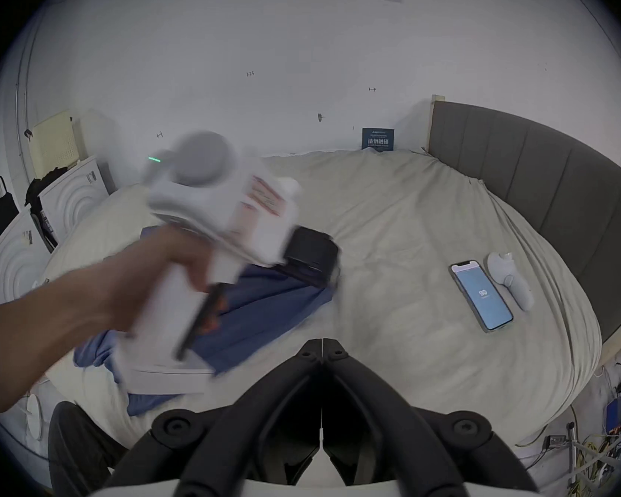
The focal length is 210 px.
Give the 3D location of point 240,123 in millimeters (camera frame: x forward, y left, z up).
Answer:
(982, 386, 679)

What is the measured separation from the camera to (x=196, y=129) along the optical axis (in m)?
0.98

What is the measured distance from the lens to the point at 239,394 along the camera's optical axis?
216 mm

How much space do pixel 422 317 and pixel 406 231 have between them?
208 millimetres

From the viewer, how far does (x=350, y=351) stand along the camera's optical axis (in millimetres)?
252

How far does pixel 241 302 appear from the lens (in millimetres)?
309

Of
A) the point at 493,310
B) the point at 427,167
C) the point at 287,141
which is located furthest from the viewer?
the point at 287,141

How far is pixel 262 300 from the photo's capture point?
308mm

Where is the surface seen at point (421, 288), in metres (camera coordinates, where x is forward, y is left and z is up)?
(0.310, -0.181, -0.066)

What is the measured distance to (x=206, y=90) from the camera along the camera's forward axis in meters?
0.85

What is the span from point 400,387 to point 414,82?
50.76 inches

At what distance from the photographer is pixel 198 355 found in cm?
25.0

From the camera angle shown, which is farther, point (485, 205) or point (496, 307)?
point (485, 205)

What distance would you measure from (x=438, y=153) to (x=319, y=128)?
617mm

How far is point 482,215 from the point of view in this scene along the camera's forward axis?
0.42 metres

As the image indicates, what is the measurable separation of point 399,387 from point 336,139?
3.717 ft

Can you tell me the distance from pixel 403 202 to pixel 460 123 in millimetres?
547

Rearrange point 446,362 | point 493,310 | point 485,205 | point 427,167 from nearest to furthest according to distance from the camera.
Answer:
1. point 446,362
2. point 493,310
3. point 485,205
4. point 427,167

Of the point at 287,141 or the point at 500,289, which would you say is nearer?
the point at 500,289

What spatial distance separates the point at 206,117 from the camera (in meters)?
0.95

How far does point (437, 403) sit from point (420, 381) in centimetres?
3.7

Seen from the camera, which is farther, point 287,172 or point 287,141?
point 287,141

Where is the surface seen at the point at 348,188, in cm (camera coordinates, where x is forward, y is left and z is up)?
(59.7, -11.0, 17.7)
